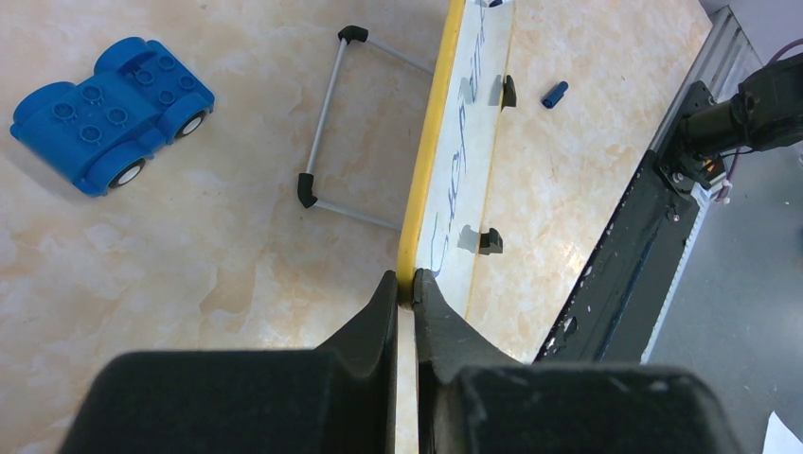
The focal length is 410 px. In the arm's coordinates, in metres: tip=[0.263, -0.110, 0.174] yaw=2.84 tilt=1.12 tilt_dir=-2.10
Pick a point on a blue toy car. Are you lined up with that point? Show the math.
Blue toy car: at (96, 125)
Spot straight below the gripper: (311, 295)
Gap right in the image ≈ -0.130 m
Gap up in the image ≈ 0.085 m
Image right, in the arm's axes = (cos(yaw), sin(yaw)) = (cos(2.84), sin(2.84)) = (-0.955, 0.297)
Image up, in the arm's axes = (-sin(yaw), cos(yaw)) = (-0.297, -0.955)
Move = gap right × image right + gap up × image up = -0.130 × (-0.955, 0.297) + 0.085 × (-0.297, -0.955) = (0.099, -0.120) m
Target = tip + move = (0.263, -0.110) + (0.099, -0.120) = (0.362, -0.230) m
Length of the move = √(0.099² + (-0.120)²) = 0.156 m
Lined up (within 0.02 m)? 0.156 ≥ 0.02, so no
